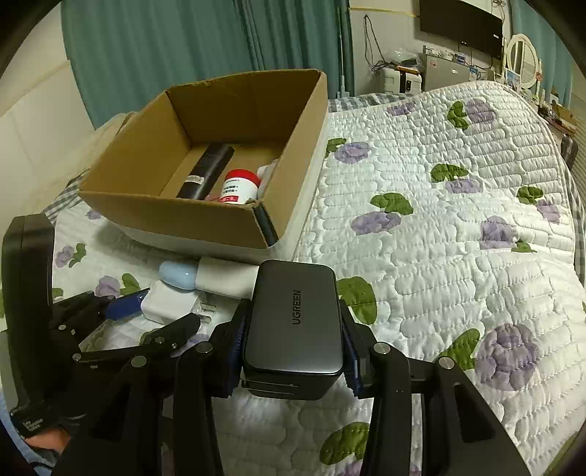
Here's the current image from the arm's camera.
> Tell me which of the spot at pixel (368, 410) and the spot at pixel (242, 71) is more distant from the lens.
spot at pixel (242, 71)
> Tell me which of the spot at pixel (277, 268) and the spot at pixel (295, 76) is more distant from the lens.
spot at pixel (295, 76)
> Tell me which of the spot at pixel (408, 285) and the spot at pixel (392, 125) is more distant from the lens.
spot at pixel (392, 125)
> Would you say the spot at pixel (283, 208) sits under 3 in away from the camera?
No.
